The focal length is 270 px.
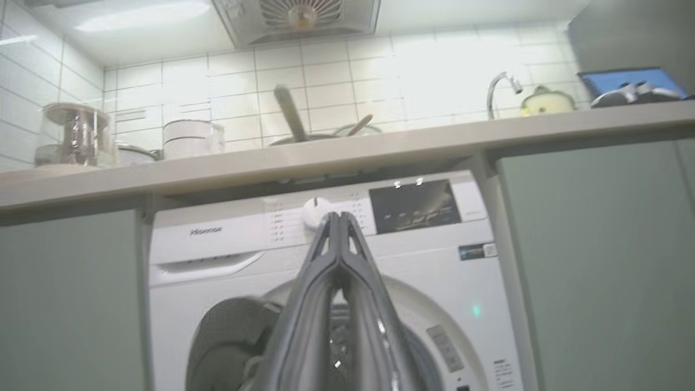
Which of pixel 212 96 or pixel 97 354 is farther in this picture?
pixel 212 96

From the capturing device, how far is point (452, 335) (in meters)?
0.431

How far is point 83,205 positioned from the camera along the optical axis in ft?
1.400

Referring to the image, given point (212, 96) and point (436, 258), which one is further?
point (212, 96)

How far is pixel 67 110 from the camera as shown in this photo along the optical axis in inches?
19.53

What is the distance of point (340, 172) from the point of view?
46.6 cm

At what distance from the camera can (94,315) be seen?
16.10 inches

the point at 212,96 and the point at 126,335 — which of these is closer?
the point at 126,335

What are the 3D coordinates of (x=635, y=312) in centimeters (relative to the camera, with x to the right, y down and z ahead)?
(51.4, 22.2, 44.5)

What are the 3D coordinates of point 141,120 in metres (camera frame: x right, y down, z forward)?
(-0.671, -0.221, 0.859)

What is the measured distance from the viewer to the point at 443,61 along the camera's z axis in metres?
0.882

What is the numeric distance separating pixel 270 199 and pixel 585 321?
57.4 cm

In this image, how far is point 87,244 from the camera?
419 mm

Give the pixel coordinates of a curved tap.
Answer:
(492, 97)

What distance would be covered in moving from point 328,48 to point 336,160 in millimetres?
631

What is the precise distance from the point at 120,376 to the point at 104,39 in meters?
0.918

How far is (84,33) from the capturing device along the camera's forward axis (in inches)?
29.70

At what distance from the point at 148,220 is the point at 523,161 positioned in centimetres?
65.1
